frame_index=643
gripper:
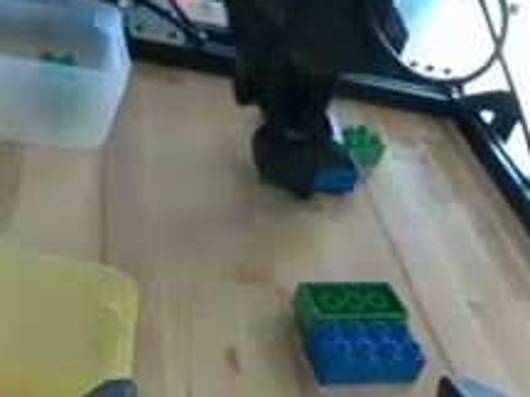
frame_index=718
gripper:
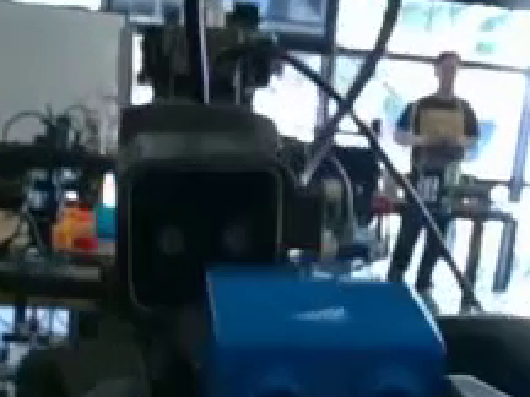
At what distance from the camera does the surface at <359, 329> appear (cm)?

10.6

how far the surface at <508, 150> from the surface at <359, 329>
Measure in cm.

500.1

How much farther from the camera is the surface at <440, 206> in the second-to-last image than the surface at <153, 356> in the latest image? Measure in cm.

45.4

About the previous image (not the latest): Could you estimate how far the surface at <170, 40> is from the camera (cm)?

74.1

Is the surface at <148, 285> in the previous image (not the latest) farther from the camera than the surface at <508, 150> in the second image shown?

No

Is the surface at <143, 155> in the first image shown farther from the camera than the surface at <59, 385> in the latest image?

Yes

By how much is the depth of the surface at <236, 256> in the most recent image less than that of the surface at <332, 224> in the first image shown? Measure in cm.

36.8

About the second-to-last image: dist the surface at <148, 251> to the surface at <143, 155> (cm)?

11.7

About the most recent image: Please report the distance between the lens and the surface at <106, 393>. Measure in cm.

9.8

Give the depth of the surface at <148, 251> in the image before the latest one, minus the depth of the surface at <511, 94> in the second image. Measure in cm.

-436.6

